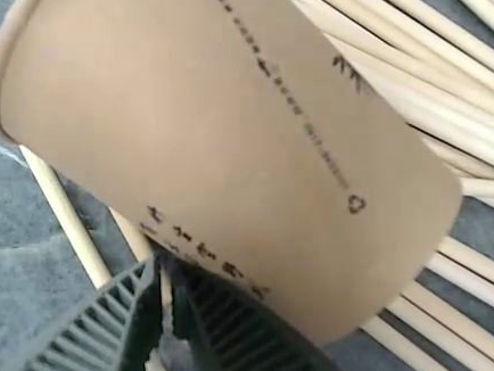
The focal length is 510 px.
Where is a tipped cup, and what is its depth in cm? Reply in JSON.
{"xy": [227, 120], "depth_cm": 9.9}
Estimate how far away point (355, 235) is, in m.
0.102
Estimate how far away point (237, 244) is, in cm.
10.8
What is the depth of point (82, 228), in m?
0.154
